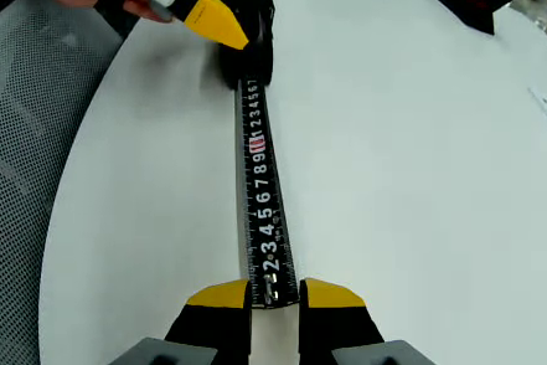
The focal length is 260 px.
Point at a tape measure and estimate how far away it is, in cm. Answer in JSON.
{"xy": [268, 252], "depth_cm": 12.2}
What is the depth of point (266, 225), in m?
0.132
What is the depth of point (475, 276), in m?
0.125
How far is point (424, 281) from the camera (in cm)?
12.9
